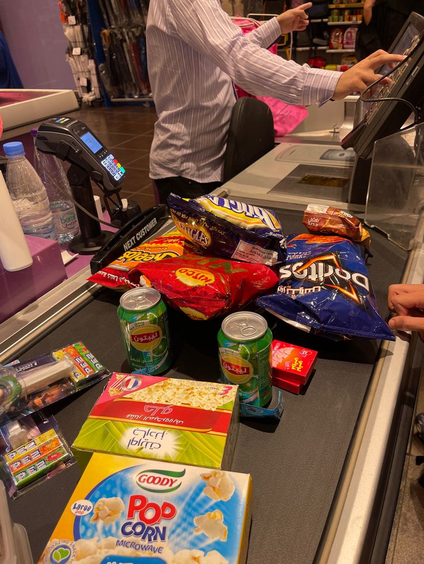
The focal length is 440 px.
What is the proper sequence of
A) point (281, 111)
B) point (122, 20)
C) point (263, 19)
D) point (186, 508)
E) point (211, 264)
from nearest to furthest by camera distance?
1. point (186, 508)
2. point (211, 264)
3. point (281, 111)
4. point (263, 19)
5. point (122, 20)

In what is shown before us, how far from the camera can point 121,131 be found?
598 centimetres

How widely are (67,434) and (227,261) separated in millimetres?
450

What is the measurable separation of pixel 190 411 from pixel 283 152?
5.68ft

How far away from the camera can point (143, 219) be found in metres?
1.34

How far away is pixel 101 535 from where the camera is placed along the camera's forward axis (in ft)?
1.71

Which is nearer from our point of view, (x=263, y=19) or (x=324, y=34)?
(x=263, y=19)

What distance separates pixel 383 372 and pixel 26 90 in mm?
2145

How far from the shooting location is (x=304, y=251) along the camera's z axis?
1047 millimetres

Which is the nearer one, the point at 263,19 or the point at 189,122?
the point at 189,122

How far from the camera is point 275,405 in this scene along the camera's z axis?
0.78 m

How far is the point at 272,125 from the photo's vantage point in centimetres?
221

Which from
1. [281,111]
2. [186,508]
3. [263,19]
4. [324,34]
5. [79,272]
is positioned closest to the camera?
[186,508]

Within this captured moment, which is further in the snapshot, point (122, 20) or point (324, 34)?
point (122, 20)

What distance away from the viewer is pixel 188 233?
3.33 ft

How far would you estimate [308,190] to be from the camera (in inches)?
66.1

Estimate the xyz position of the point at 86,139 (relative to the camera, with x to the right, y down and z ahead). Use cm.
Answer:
(-36, -41, 127)

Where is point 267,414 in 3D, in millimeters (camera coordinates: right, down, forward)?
(92, 223, 736)

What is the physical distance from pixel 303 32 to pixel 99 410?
6041 mm

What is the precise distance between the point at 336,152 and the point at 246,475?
1798 mm

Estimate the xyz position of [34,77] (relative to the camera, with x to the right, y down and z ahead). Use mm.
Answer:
(-2826, -3261, 6988)

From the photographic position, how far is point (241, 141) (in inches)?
78.5

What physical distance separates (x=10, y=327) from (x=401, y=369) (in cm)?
87
